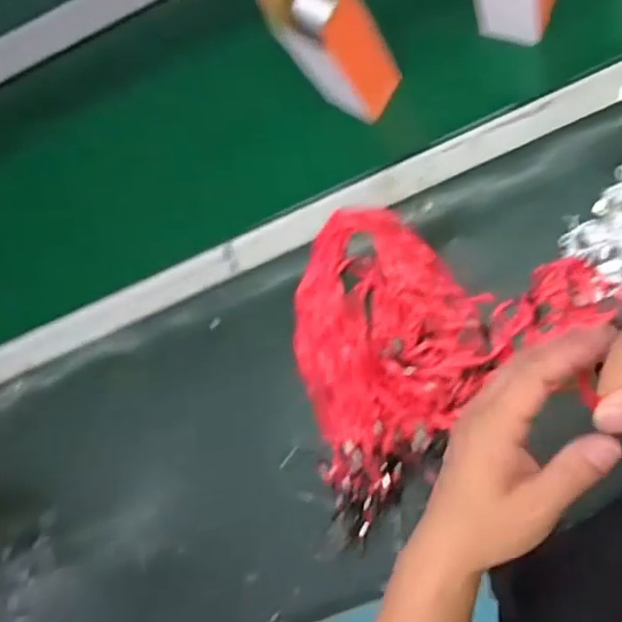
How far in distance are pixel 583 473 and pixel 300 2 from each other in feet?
1.607

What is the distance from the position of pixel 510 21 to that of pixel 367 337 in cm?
36.4

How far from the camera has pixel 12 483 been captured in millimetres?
903

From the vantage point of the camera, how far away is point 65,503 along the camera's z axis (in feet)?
2.964

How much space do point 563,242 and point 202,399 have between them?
57.2cm

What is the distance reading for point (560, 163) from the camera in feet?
2.200

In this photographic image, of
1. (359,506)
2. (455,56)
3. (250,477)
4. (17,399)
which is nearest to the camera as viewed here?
(359,506)

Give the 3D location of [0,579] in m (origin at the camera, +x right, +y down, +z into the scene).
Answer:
(-0.363, 0.331, 0.892)

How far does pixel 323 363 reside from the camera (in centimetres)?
75.9

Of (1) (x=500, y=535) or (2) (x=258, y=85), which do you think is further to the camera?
(2) (x=258, y=85)

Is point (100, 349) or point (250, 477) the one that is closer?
point (100, 349)

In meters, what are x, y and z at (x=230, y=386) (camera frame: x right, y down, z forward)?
(-0.107, 0.116, 1.029)

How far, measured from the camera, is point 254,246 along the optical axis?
2.696 ft

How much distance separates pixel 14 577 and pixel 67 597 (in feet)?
0.211

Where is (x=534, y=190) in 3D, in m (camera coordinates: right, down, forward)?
(0.242, -0.129, 0.683)

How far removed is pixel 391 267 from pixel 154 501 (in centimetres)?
48.0

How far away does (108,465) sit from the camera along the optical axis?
0.926 metres

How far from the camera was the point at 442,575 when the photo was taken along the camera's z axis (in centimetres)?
35.2

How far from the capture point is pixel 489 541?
1.109 ft

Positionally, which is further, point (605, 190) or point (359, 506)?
point (359, 506)

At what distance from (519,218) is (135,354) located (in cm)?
51.5

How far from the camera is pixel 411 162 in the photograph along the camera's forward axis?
75.4cm

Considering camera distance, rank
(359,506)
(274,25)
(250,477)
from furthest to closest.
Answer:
(250,477), (359,506), (274,25)
